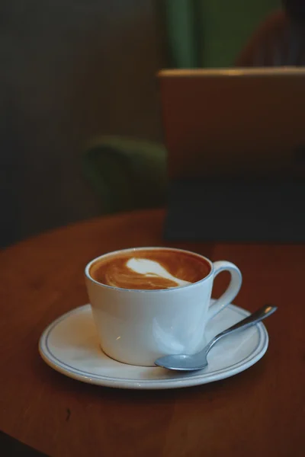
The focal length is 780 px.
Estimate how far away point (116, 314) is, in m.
0.516
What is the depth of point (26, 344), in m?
0.562
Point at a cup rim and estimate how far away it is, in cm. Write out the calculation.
Position in the image: (147, 249)
Endpoints: (85, 270), (213, 269)
Apparent span = √((213 − 85)² + (270 − 269)²) = 128 px
Actual span ≈ 9.0 cm
Depth = focal length × actual span / apparent span = 780 × 9.0 / 128 = 54.8 cm
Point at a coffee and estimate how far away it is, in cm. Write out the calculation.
Position in the image: (150, 270)
Endpoints: (89, 271), (210, 266)
Apparent span = √((210 − 89)² + (271 − 266)²) = 121 px
Actual span ≈ 8.6 cm
Depth = focal length × actual span / apparent span = 780 × 8.6 / 121 = 55.4 cm
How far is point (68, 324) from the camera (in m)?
0.569
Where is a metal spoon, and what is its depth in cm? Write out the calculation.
Position in the image: (202, 355)
Endpoints: (162, 367), (275, 306)
Apparent span = √((275 − 162)² + (367 − 306)²) = 128 px
Actual span ≈ 8.4 cm
Depth = focal length × actual span / apparent span = 780 × 8.4 / 128 = 51.2 cm
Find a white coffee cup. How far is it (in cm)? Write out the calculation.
Position in the image: (156, 314)
Endpoints: (97, 327), (239, 290)
Apparent span = √((239 − 97)² + (327 − 290)²) = 147 px
Actual span ≈ 9.7 cm
Depth = focal length × actual span / apparent span = 780 × 9.7 / 147 = 51.5 cm
